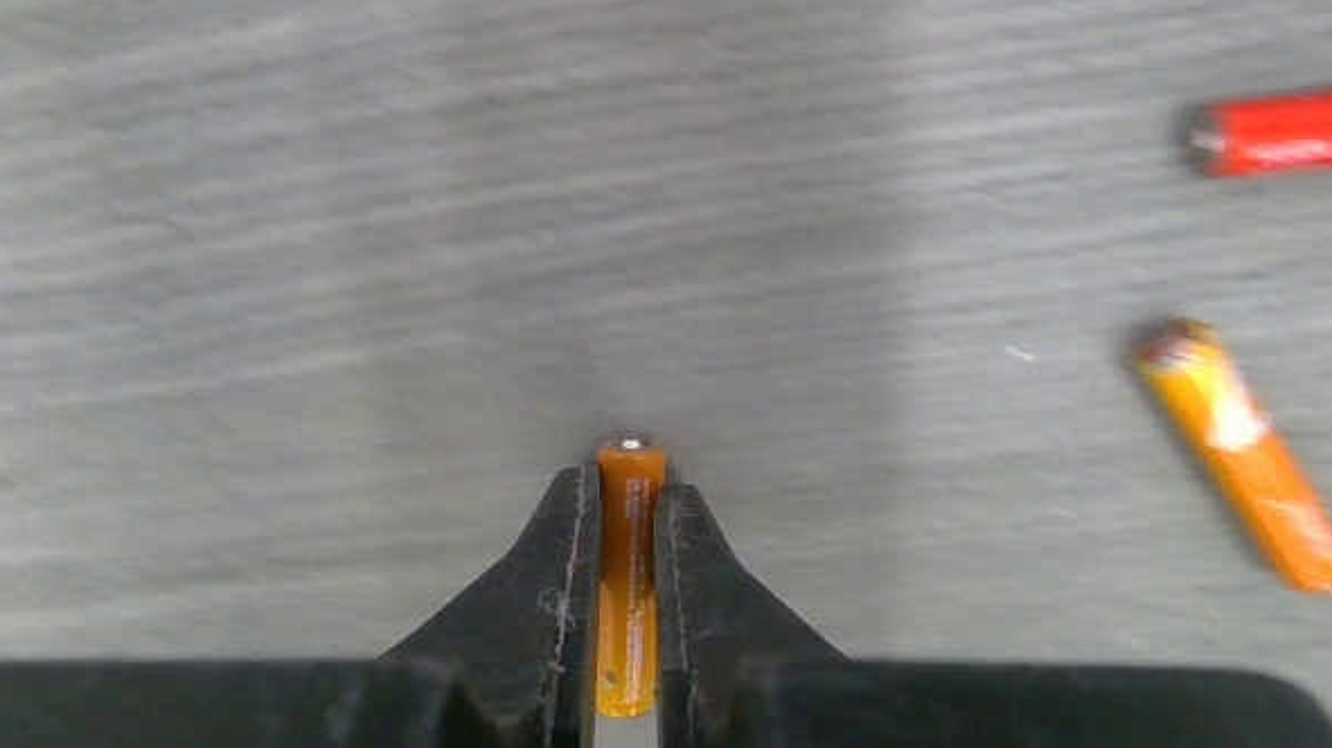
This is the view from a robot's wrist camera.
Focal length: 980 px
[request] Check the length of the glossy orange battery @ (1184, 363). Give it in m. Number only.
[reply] 0.045
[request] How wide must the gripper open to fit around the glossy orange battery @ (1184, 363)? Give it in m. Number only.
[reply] 0.011
